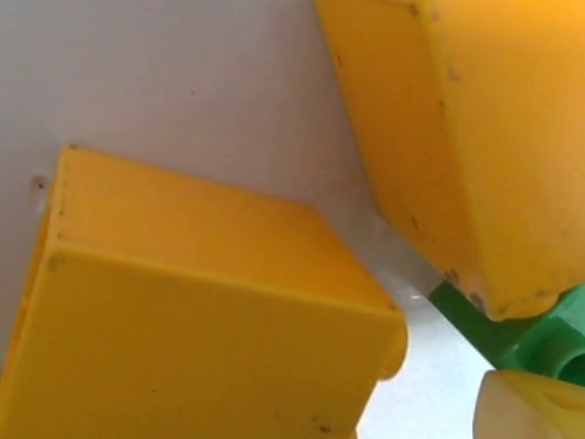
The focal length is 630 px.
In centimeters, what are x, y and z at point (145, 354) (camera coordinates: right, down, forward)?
(-1.5, 1.3, 6.2)

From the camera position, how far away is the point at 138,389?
0.063 meters

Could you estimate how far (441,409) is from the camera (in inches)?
4.72

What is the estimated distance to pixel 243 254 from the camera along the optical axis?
0.068m

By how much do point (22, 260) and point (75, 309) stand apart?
0.105ft

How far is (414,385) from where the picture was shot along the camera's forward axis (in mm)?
116

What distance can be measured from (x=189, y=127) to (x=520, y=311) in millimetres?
47

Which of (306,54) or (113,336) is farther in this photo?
(306,54)

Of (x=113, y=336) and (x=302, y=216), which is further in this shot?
(x=302, y=216)

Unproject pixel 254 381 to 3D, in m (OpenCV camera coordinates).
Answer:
(-0.004, 0.017, 0.066)

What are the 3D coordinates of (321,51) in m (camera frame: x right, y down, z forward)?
(0.004, -0.023, 0.086)

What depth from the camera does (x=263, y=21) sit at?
82mm

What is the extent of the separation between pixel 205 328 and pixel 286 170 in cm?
3.5

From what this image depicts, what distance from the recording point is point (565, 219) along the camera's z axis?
7.0 centimetres

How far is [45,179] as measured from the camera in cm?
8.1

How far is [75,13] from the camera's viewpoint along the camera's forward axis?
0.074 metres

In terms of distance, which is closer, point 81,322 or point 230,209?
point 81,322

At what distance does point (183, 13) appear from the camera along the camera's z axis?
3.09 inches

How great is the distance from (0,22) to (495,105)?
0.190ft
